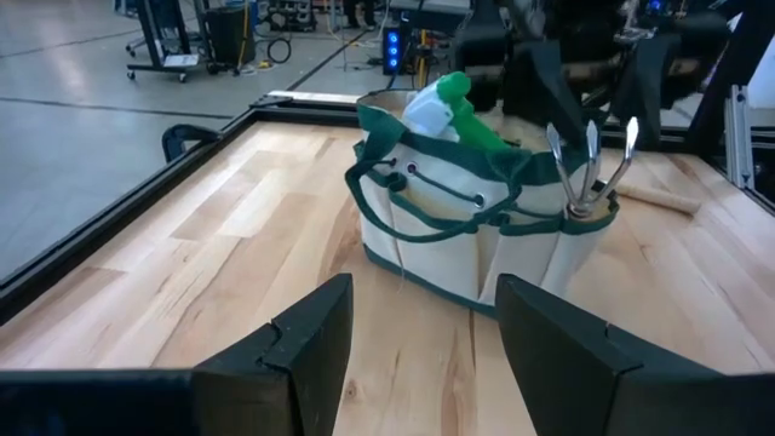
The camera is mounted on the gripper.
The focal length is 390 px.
Going left to right through the image, is the metal fork seen at 591,164 the first of the metal fork seen at 591,164 and the green spray bottle seen at 454,103 you would count?
no
Pick the item nearer the photo's left edge: the metal fork seen at 591,164 or the green spray bottle seen at 454,103?
the green spray bottle
